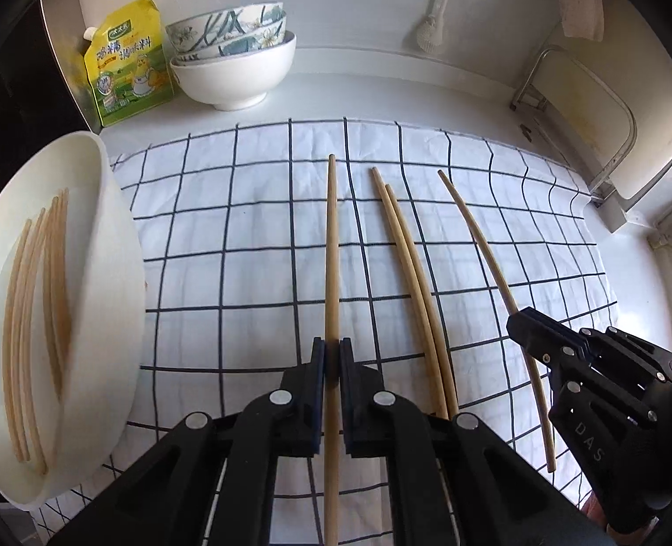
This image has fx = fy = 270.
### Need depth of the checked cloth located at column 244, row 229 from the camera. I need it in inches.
7.0 in.

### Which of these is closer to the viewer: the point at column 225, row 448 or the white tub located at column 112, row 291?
The point at column 225, row 448.

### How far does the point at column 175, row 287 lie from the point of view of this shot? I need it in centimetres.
15.6 cm.

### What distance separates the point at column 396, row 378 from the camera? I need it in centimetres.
14.7 cm.

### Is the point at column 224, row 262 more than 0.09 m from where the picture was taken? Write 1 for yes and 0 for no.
1

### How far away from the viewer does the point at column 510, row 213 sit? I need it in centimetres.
21.3 cm.

